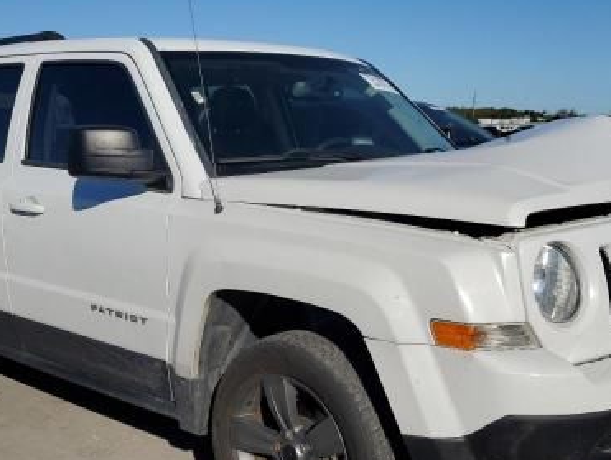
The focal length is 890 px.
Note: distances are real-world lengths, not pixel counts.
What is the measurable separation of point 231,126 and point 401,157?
2.47ft

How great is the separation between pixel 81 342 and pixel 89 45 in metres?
1.37

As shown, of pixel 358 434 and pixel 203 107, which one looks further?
pixel 203 107

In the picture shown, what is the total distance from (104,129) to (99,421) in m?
2.08

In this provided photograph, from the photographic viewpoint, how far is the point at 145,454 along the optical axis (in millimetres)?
4373

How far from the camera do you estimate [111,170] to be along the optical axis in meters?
3.44

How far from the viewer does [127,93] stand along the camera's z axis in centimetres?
395

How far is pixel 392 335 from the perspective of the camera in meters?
2.78

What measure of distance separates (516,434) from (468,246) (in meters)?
0.59

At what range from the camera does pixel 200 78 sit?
384cm

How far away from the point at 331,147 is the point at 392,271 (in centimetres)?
137

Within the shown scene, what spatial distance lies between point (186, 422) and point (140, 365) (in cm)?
34

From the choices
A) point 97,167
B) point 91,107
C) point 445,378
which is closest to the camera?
point 445,378

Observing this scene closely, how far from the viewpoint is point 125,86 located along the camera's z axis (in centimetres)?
396

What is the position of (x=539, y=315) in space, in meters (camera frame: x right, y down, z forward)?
(0.72, 0.26, 2.75)

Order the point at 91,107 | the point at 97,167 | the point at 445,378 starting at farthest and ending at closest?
the point at 91,107 > the point at 97,167 > the point at 445,378

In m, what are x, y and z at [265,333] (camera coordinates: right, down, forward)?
(-0.16, 0.42, 3.60)

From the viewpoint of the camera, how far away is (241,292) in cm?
340

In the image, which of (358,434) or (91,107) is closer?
(358,434)

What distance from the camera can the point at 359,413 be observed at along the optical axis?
293 cm

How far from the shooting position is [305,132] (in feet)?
13.5

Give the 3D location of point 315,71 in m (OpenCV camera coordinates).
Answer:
(0.05, -0.78, 4.51)
